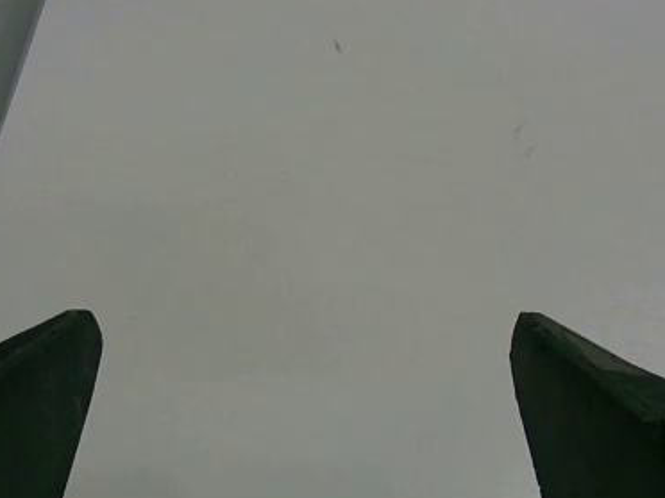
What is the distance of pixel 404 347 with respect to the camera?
1.250 ft

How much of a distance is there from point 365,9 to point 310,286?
8.40 inches

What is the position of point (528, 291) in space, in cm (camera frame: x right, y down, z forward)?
(10.7, 2.2, 38.5)

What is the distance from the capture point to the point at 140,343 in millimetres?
401

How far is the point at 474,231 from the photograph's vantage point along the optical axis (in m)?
0.405

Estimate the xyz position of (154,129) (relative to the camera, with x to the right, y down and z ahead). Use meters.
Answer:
(-0.120, -0.083, 0.470)

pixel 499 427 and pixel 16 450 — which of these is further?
pixel 499 427

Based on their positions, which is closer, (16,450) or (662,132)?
(16,450)

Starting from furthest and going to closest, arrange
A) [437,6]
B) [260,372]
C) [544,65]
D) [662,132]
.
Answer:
[437,6] → [544,65] → [662,132] → [260,372]

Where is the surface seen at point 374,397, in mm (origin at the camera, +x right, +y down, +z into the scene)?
(22, 77, 371)

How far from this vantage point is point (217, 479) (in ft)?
1.188

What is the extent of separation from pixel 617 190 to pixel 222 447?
10.42 inches

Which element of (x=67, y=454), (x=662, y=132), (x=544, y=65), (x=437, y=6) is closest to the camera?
(x=67, y=454)

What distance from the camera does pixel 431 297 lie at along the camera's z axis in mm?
392

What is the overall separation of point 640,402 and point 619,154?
1.162 feet

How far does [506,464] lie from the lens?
1.138 feet

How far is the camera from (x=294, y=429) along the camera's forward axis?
1.210 ft

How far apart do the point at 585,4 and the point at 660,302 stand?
0.215 metres

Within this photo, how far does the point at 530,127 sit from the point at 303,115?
14.5 centimetres

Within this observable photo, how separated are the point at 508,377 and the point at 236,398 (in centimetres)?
14.5

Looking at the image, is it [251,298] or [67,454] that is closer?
[67,454]

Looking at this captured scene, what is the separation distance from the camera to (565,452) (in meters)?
0.117

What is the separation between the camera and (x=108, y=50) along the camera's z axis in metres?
0.508
